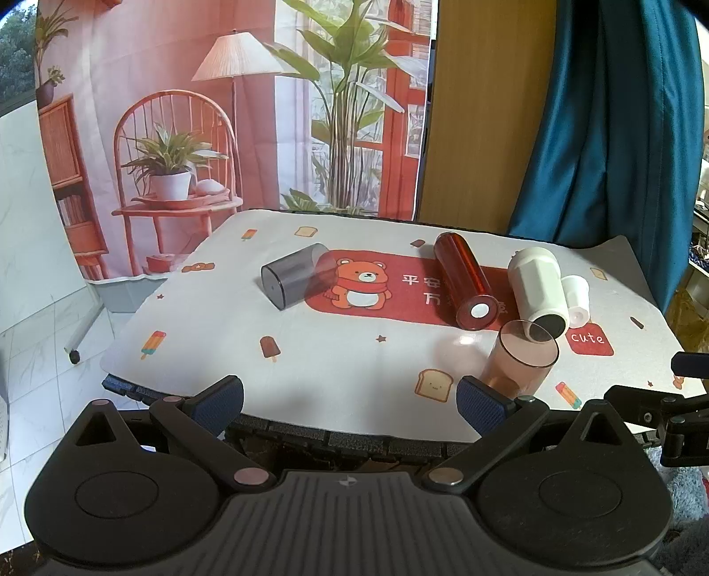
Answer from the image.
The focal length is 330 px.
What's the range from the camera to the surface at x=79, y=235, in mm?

875 millimetres

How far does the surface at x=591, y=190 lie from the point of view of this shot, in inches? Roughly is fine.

21 inches

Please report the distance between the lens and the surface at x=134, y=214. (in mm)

871 millimetres

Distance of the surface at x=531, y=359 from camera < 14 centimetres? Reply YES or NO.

NO

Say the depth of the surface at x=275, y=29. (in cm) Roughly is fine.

59 centimetres

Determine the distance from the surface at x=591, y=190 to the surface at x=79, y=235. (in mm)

1527 millimetres

